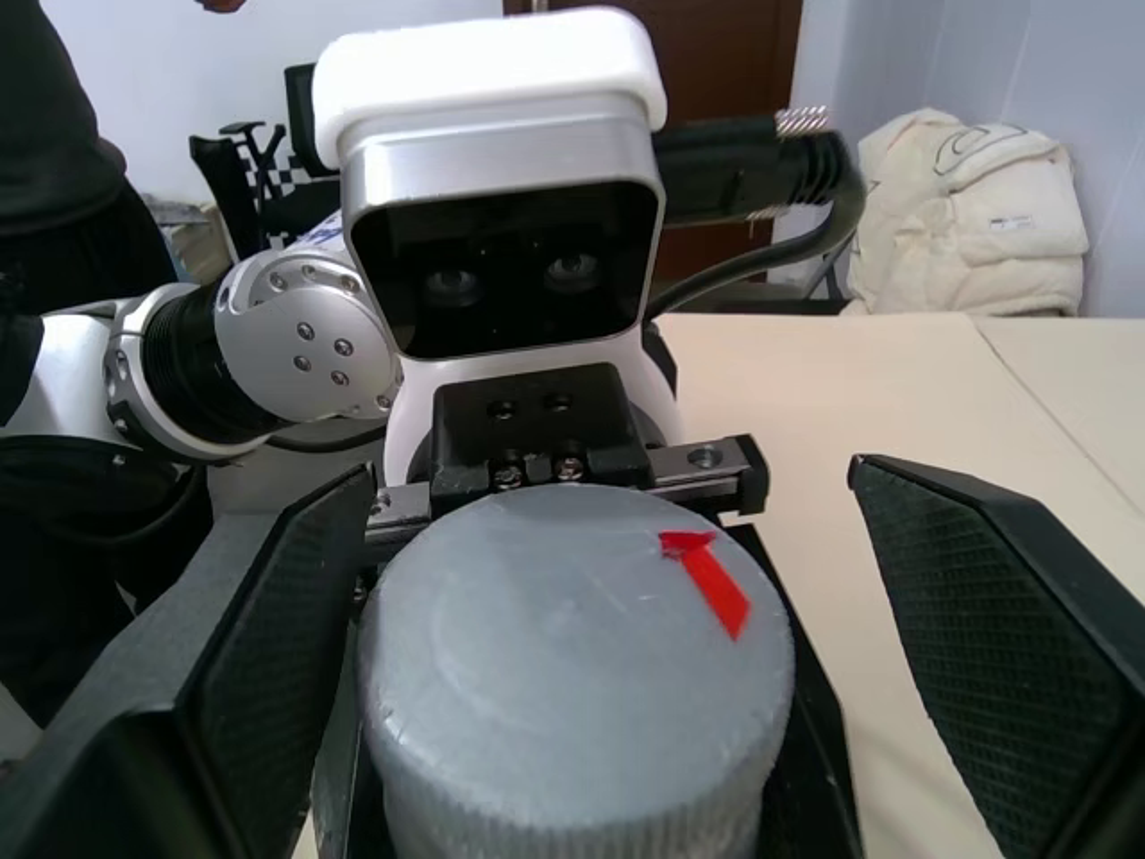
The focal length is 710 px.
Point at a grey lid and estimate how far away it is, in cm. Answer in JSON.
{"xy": [562, 705], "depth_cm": 6.5}
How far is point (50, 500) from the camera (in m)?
0.258
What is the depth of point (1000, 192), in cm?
94.6
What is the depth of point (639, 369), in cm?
12.9
